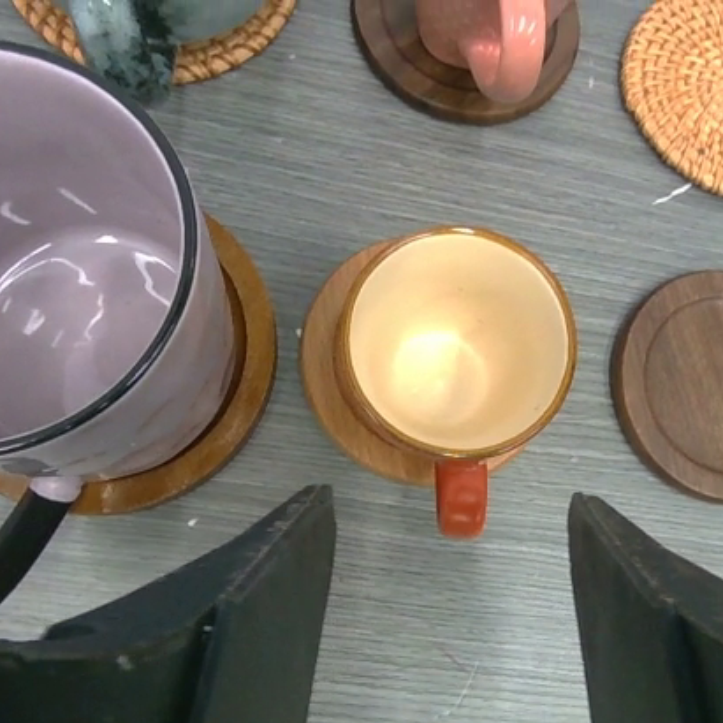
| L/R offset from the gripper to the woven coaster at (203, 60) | Left: 90 millimeters. |
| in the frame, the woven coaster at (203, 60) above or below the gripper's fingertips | Above. |
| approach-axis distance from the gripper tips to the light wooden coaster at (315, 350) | 85 millimeters. |
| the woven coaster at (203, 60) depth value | 243 millimeters. |
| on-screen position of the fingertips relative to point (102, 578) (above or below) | Above. |
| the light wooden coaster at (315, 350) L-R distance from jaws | Left: 46 millimeters. |
